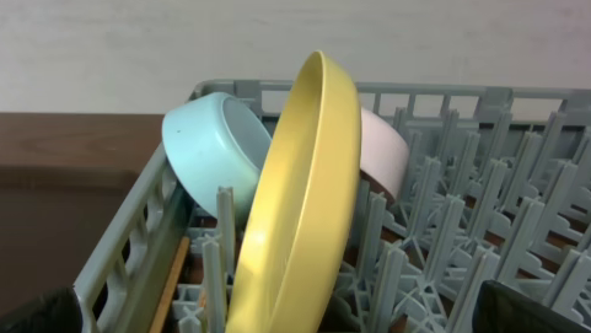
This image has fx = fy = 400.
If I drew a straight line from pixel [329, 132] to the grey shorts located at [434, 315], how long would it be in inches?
This photo doesn't show any grey shorts.

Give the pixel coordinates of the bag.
The camera can't see the bag from here.

light blue bowl visible?
yep

Give the pixel coordinates of a yellow plate.
[297, 224]

Compute the depth of pixel [252, 295] in camera coordinates. Answer in inches.
Maybe 10.2 inches.

Between pixel [167, 129] and pixel [469, 181], which is nearer the lens?
Pixel [167, 129] is nearer the lens.

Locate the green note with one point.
This photo doesn't show any green note.

